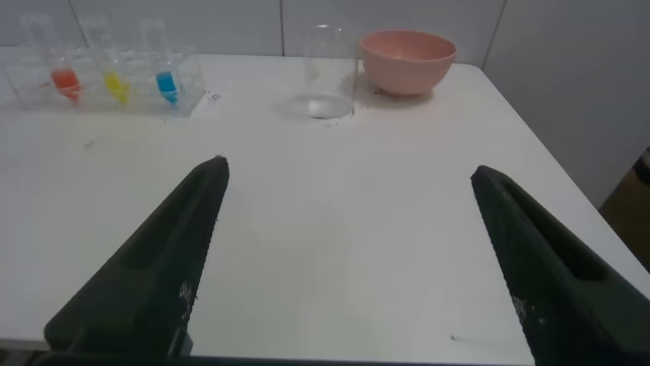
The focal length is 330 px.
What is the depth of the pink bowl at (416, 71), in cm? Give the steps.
Real span: about 12.6 cm
Edges: (363, 63), (451, 63)
Apparent span = 451 - 363 = 88 px
Depth = focal length * real span / apparent span = 330 * 12.6 / 88 = 47.2 cm
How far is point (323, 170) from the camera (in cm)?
38.1
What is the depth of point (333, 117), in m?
0.474
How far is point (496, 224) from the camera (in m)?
0.105
